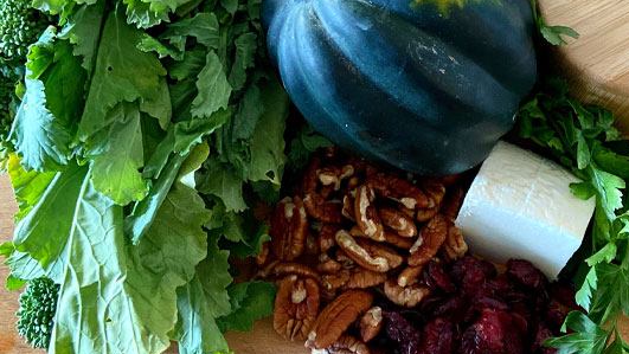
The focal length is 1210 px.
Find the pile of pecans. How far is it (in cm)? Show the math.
Location: (354, 255)
Edges: (297, 340), (406, 177)
Apparent size = sqrt((406 - 297)**2 + (340 - 177)**2) = 196 px
Physical size ~ 10.6 cm
Depth = focal length * physical size / apparent size = 1210 * 10.6 / 196 = 65.4 cm
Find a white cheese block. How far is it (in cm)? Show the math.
Location: (524, 211)
Edges: (474, 180), (579, 245)
Apparent size = sqrt((579 - 474)**2 + (245 - 180)**2) = 123 px
Physical size ~ 6.4 cm
Depth = focal length * physical size / apparent size = 1210 * 6.4 / 123 = 63.0 cm
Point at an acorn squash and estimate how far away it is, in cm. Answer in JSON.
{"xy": [399, 38], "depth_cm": 58.3}
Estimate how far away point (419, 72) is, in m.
0.59
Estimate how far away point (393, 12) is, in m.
0.58
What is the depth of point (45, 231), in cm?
59.3
